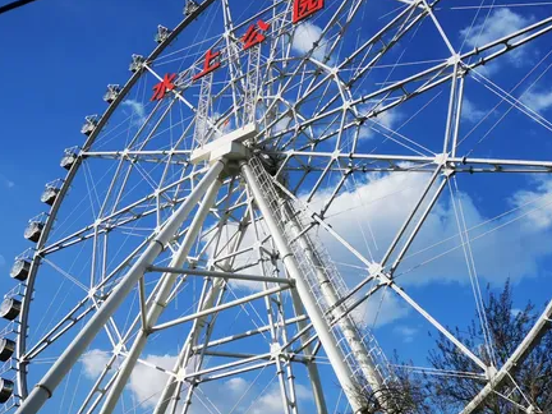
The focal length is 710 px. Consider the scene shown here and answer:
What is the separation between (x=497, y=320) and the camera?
20599 mm

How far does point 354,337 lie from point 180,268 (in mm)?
4673

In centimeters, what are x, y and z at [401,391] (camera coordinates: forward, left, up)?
(1313, -233, -342)

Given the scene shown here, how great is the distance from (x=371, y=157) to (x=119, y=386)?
783 centimetres

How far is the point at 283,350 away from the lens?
56.3 feet

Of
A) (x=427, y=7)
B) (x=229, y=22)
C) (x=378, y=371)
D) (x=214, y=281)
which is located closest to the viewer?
(x=378, y=371)

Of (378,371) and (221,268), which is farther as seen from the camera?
(221,268)

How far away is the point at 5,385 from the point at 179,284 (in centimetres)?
884

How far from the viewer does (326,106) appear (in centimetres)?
1863

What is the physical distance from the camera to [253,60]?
853 inches

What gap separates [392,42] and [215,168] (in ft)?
18.4

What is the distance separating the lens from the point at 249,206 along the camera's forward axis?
1934cm

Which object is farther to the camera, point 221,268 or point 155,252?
point 221,268

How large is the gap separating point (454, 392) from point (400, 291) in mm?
3767

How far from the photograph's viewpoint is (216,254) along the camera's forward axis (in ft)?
67.7

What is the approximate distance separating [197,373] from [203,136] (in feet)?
22.3

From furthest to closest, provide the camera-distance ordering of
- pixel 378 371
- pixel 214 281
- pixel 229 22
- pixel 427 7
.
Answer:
pixel 229 22 → pixel 214 281 → pixel 427 7 → pixel 378 371

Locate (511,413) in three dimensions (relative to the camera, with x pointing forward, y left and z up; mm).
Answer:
(15523, -5204, -4558)

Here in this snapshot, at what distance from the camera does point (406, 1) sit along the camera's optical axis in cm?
1724

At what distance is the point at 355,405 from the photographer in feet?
42.6

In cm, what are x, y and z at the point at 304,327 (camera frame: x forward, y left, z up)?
(1668, -67, -282)

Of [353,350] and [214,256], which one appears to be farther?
[214,256]

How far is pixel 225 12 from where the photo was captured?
79.2 feet
